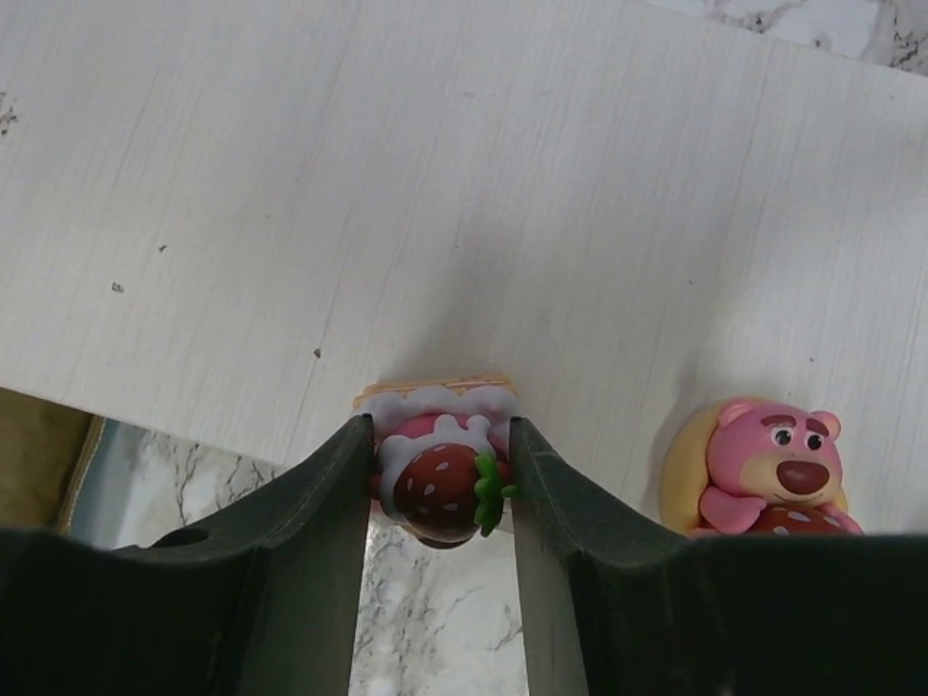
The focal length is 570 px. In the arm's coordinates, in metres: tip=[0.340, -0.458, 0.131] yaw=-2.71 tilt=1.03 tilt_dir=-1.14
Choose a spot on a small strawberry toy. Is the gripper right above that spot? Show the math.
Small strawberry toy: pixel (437, 482)
Going straight down, the gripper lands at: (443, 426)
Offset right in the picture ~ 0.000 m
Offset up in the picture ~ -0.013 m
Picture right, in the arm's axes = (cos(yaw), sin(yaw)) = (cos(-2.71), sin(-2.71)) = (-0.908, -0.418)
Picture up, in the arm's axes = (-sin(yaw), cos(yaw)) = (0.418, -0.908)
Move = offset right * picture right + offset up * picture up = 0.000 * (-0.908, -0.418) + (-0.013) * (0.418, -0.908) = (-0.005, 0.012) m
New position = tip + move = (0.340, -0.458) + (-0.005, 0.012) = (0.335, -0.446) m
Length of the move = sqrt((-0.005)**2 + 0.012**2) = 0.013 m
Lined up (within 0.02 m)? 0.013 < 0.02, so yes
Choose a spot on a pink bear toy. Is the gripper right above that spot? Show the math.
Pink bear toy: pixel (770, 471)
Going straight down, the gripper lands at: (443, 426)
Offset right in the picture ~ 0.090 m
Offset up in the picture ~ -0.012 m
Picture right, in the arm's axes = (cos(yaw), sin(yaw)) = (cos(-2.71), sin(-2.71)) = (-0.908, -0.418)
Picture up, in the arm's axes = (-sin(yaw), cos(yaw)) = (0.418, -0.908)
Move = offset right * picture right + offset up * picture up = 0.090 * (-0.908, -0.418) + (-0.012) * (0.418, -0.908) = (-0.087, -0.027) m
New position = tip + move = (0.340, -0.458) + (-0.087, -0.027) = (0.253, -0.485) m
Length of the move = sqrt((-0.087)**2 + (-0.027)**2) = 0.091 m
Lined up (within 0.02 m)? 0.091 >= 0.02, so no
